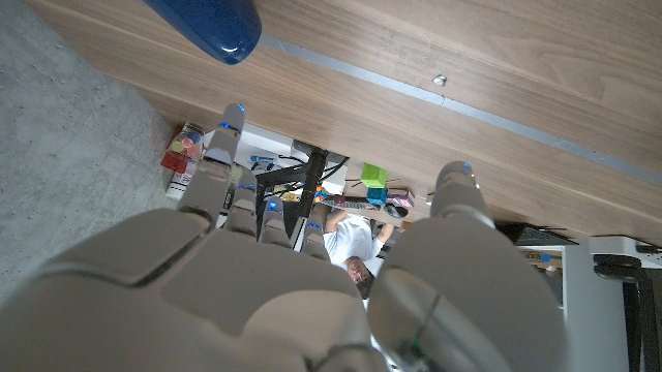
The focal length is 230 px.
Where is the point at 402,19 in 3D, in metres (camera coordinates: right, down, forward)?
(0.083, -0.174, 0.250)

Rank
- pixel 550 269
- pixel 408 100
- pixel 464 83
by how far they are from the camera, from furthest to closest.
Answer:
pixel 550 269, pixel 408 100, pixel 464 83

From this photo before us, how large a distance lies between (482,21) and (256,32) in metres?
0.239

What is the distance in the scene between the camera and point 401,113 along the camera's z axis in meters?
0.384

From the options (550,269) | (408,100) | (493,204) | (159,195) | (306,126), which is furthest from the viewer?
(550,269)

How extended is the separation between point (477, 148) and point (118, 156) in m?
0.875

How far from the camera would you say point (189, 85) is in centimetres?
46.8

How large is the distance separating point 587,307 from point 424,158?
1.705 m

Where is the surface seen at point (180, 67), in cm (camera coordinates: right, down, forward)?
(-26.8, -21.1, 42.1)

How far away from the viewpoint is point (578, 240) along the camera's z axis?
766 millimetres

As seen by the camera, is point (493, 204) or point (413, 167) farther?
point (493, 204)

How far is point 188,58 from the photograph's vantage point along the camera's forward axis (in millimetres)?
392

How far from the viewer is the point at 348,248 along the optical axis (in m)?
1.711

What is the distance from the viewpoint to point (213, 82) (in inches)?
17.20

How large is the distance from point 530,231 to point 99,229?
1391mm

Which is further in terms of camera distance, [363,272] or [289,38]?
[363,272]

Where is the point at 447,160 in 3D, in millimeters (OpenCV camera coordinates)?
(255, -60, 484)

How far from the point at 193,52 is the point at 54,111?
34.4cm

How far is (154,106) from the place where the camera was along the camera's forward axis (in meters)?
0.683

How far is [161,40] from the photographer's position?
368mm

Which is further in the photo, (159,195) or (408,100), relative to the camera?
(159,195)

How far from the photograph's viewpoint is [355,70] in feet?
1.076

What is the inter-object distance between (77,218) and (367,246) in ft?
5.186
